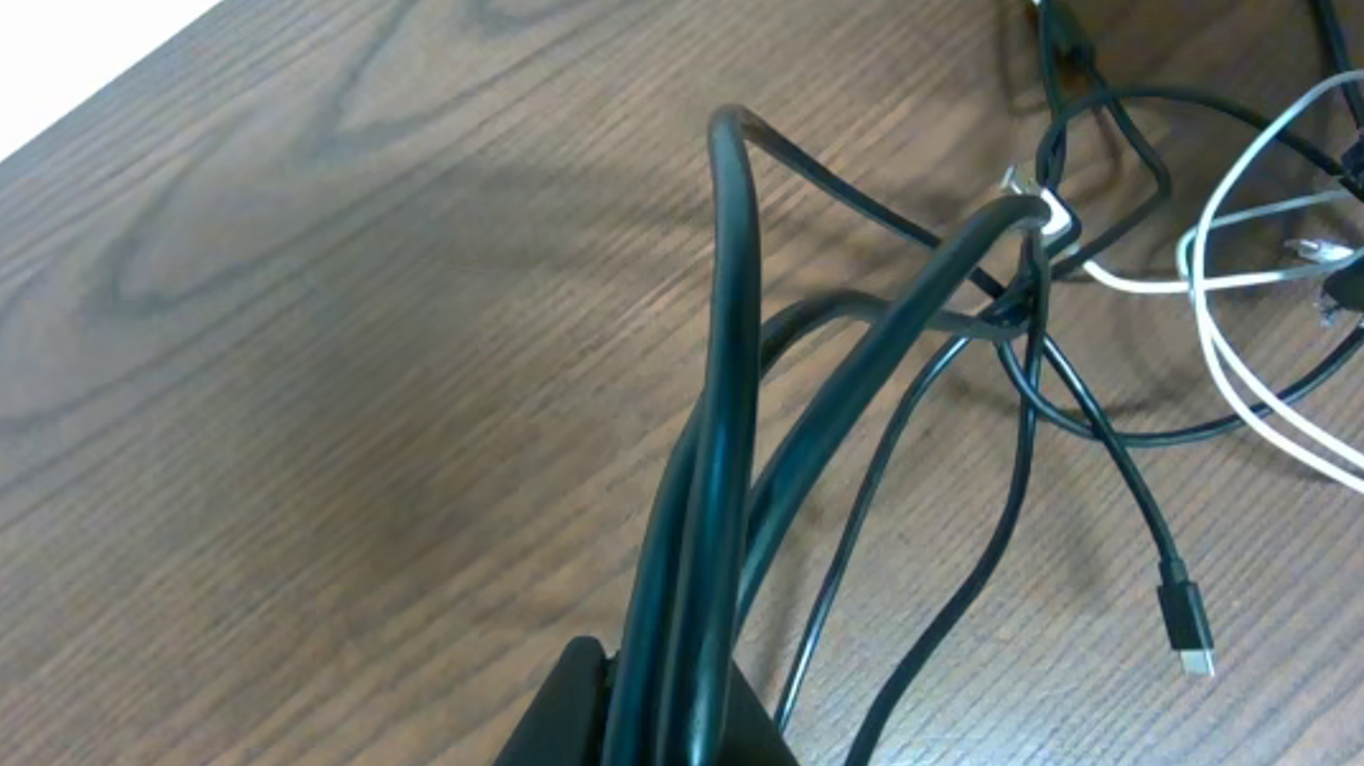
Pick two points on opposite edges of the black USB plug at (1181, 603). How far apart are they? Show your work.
Real size ≈ 3.6 cm
Edge pixels: (1171, 562), (1199, 675)
Size in pixels = √((1199 - 1171)² + (675 - 562)²) = 116 px
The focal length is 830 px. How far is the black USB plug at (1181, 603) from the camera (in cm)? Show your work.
Depth = focal length · real size / size in pixels = 830 · 3.6 / 116 = 25.8 cm
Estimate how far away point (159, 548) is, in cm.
30.4
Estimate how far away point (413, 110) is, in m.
0.359
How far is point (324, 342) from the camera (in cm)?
32.6
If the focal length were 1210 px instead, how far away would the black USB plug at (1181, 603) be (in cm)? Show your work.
Depth = focal length · real size / size in pixels = 1210 · 3.6 / 116 = 37.6 cm
